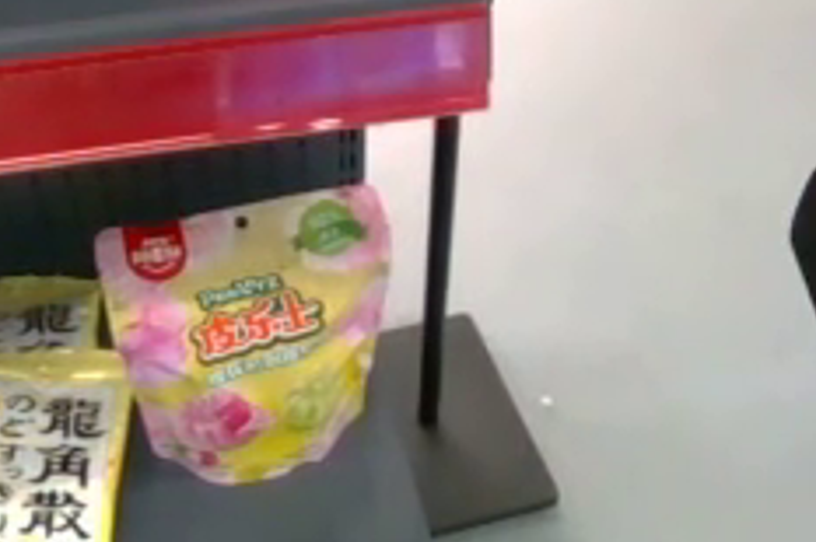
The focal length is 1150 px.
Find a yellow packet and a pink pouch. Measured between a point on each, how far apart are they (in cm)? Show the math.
Yellow packet: pixel (19, 442), depth ≈ 80.2 cm
Pink pouch: pixel (246, 337), depth ≈ 71.6 cm
Gap across the image ≈ 17.8 cm
Depth gap = 80.2 - 71.6 = 8.6 cm
Straight-line distance = √(gap across the image² + depth gap²) = √(17.8² + 8.6²) = 19.8 cm
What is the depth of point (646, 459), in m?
1.46
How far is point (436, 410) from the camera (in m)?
1.46
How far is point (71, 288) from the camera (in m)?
0.90
